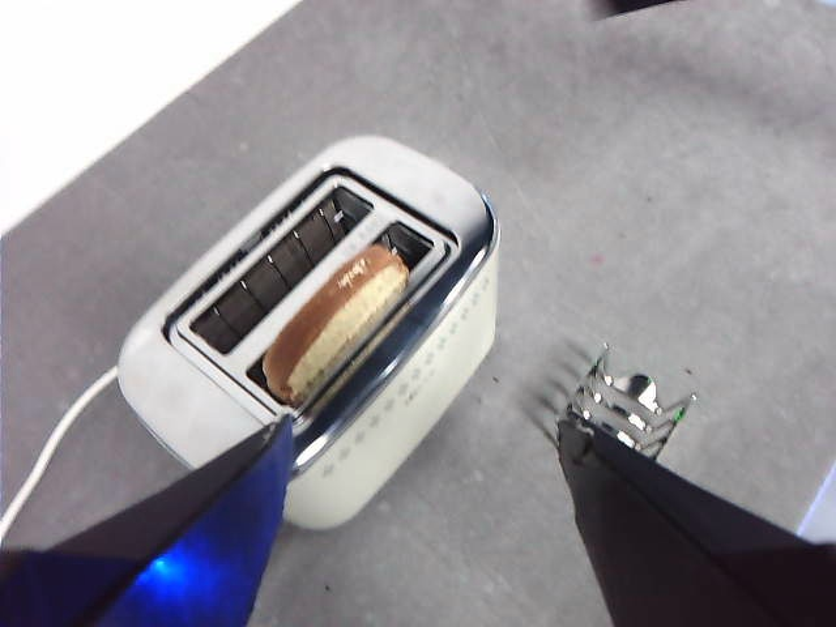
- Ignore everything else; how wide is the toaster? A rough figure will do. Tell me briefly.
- About 23 cm across.
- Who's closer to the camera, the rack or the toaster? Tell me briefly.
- The toaster, by the look of it.
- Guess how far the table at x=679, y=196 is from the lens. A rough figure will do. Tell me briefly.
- About 60 cm.
